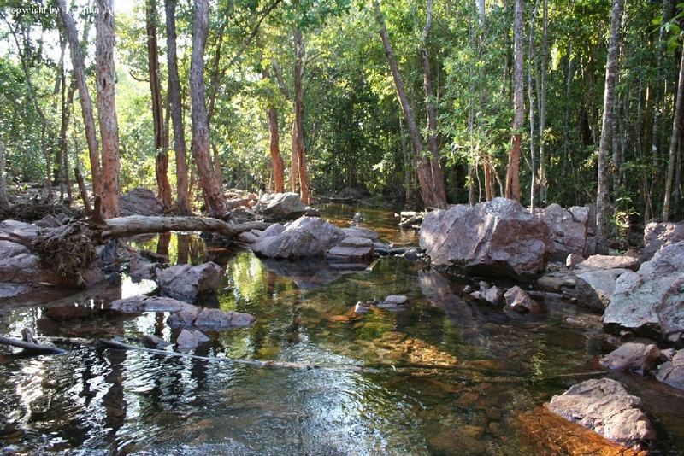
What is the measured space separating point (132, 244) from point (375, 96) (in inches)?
760

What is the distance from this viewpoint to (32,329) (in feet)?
20.8

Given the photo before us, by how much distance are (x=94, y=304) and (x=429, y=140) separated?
1490 centimetres

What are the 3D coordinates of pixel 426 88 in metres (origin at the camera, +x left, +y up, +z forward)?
(-3.12, 5.18, 18.83)

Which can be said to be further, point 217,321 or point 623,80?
point 623,80

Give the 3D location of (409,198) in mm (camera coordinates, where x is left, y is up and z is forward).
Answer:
(-3681, 1618, 27844)

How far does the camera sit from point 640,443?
386cm

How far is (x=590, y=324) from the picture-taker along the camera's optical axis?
23.2 feet

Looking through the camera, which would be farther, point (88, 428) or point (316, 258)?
point (316, 258)

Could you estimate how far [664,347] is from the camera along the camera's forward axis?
584 centimetres

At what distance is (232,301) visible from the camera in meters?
8.20

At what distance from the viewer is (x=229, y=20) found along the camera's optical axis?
16500 millimetres

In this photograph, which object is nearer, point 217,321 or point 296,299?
point 217,321

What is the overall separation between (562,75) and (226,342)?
16530mm

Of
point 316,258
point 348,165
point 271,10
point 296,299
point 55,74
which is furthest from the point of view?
point 348,165

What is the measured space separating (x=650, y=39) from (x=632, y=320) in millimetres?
10783

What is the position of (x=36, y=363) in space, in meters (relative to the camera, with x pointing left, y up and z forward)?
(3.13, -1.39, 5.20)

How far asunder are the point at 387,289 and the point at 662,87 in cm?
1026

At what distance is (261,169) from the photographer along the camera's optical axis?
118 feet

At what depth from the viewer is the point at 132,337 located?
6176 millimetres

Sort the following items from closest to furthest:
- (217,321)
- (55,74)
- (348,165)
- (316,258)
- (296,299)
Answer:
(217,321) → (296,299) → (316,258) → (55,74) → (348,165)

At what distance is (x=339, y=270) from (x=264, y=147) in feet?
68.6

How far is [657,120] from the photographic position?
42.7 feet
